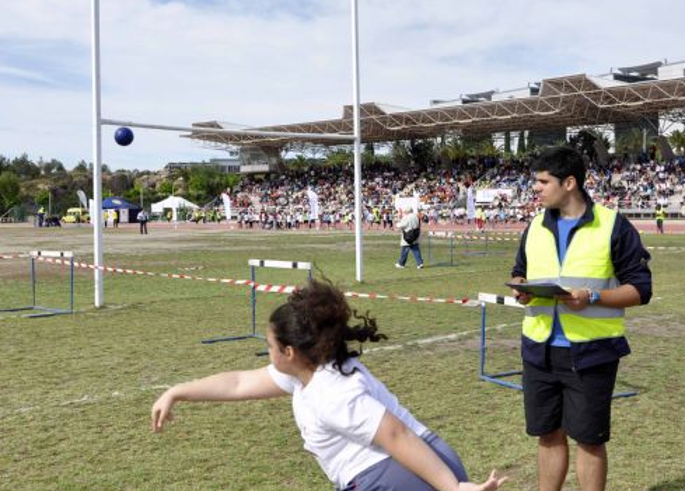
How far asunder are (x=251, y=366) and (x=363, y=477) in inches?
234

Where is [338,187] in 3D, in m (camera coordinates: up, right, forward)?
(5.56, -0.40, 75.24)

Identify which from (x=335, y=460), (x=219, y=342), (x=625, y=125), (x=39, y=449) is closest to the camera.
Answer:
(x=335, y=460)

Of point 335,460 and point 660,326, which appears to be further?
point 660,326

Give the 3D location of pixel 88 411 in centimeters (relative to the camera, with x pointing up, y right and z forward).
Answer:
(-136, -208, 653)

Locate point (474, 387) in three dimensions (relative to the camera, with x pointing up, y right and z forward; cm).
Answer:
(-130, 120, 724)

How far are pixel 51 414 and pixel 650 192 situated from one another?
169 feet

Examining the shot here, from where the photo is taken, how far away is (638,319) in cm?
1129

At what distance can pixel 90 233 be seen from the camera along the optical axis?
48944mm

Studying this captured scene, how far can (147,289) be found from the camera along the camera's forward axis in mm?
15984

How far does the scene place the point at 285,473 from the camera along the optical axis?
509 centimetres

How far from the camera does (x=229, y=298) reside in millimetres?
14246

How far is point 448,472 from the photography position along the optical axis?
2.39m

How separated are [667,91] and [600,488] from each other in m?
51.3

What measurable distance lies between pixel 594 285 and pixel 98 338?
7.58m

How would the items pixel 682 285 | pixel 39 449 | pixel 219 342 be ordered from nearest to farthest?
pixel 39 449, pixel 219 342, pixel 682 285

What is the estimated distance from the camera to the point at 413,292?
15036 millimetres

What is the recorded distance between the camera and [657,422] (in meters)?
6.09

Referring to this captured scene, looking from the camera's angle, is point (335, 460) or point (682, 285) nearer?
point (335, 460)

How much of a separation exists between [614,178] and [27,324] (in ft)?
171

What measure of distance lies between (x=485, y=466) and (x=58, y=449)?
9.67 ft

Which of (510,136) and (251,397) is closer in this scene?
(251,397)

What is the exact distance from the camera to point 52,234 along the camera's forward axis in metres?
48.2
